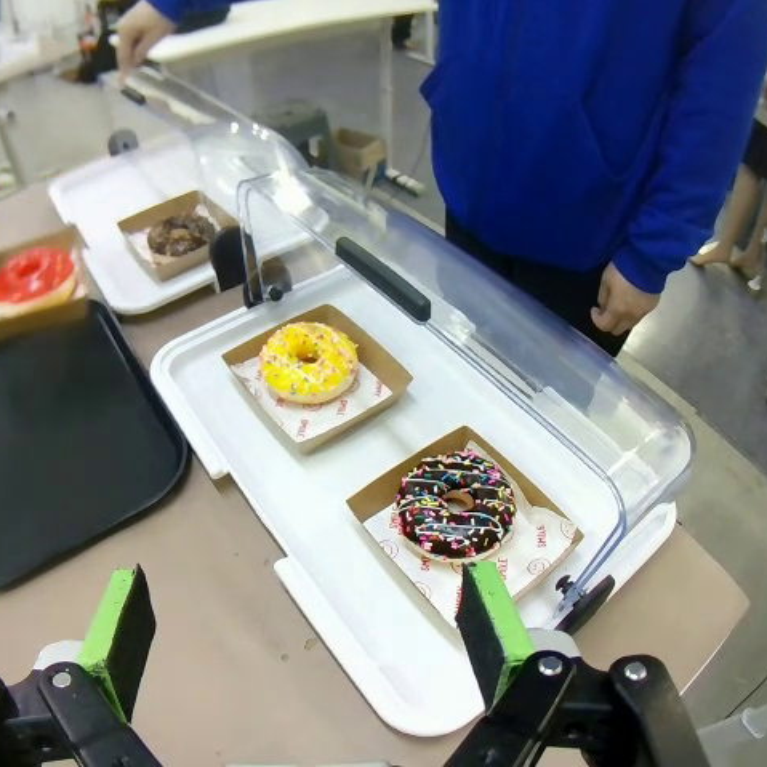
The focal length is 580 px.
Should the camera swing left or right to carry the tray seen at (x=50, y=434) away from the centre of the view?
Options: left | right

right

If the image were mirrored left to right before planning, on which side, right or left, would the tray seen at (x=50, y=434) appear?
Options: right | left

right

